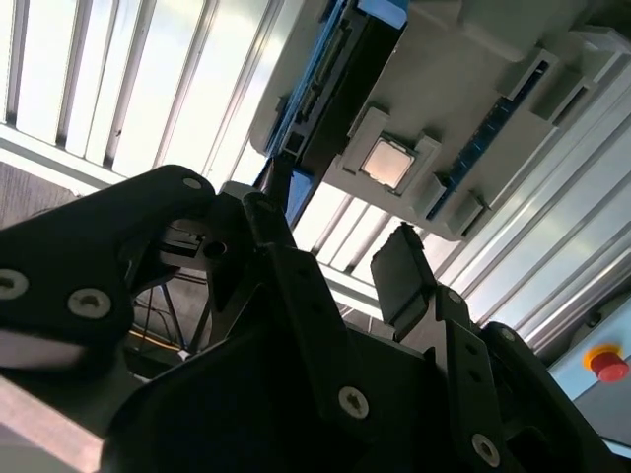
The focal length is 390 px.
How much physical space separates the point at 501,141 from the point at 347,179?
0.12 meters

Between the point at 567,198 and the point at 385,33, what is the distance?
28.5cm

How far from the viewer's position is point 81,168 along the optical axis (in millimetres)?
340

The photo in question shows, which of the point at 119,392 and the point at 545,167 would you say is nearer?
the point at 119,392

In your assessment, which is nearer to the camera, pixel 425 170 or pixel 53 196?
pixel 425 170

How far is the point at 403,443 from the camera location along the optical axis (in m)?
0.07

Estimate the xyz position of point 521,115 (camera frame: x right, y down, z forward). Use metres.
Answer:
(0.158, -0.091, 0.295)

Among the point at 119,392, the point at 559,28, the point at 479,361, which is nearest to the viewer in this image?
the point at 119,392

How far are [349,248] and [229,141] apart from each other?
0.485 ft

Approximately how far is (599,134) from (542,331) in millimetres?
219

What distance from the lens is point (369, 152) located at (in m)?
0.31

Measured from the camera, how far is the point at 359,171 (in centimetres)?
32.2

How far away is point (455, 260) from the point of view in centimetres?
38.0

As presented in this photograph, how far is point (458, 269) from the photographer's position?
1.263 ft

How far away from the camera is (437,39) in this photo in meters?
0.27

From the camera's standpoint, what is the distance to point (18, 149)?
0.33 metres

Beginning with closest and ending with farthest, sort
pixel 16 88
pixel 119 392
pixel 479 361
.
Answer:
pixel 119 392 < pixel 479 361 < pixel 16 88

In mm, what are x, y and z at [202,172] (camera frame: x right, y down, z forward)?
(-97, -54, 340)

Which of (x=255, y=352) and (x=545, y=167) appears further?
(x=545, y=167)

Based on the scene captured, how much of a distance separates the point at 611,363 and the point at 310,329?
424mm

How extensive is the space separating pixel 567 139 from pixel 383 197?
0.15 metres

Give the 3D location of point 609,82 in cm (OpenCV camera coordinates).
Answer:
(22.2, -11.4, 29.0)

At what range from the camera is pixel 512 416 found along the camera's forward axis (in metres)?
0.10
